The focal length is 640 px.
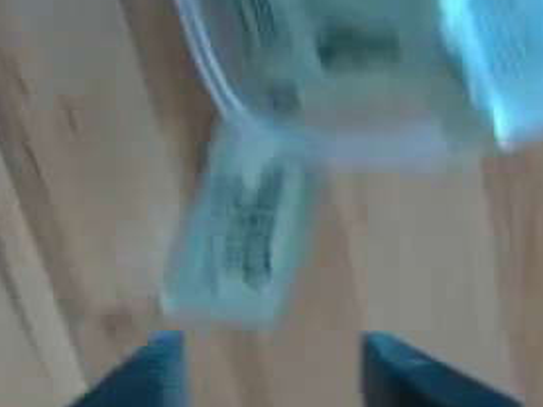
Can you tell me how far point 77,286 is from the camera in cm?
18.2

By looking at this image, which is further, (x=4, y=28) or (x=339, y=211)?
(x=339, y=211)

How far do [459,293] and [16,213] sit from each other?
13.4 centimetres

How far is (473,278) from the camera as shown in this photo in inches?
7.84

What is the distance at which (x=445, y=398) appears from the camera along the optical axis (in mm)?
79

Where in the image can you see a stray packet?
[242, 248]

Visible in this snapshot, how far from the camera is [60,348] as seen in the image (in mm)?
186

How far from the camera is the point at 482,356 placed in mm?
206

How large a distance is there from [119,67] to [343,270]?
8.7cm

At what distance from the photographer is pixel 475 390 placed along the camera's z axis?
0.083 meters

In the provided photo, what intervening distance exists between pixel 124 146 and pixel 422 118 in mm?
83

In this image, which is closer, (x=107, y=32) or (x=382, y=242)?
(x=107, y=32)

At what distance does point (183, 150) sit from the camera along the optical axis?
0.177 metres

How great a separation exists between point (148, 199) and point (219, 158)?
0.023 meters

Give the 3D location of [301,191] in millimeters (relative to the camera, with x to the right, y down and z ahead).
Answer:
(8, -3, 182)

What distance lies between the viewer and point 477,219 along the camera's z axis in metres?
0.195

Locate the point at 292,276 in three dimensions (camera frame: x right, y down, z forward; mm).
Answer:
(6, 22, 190)
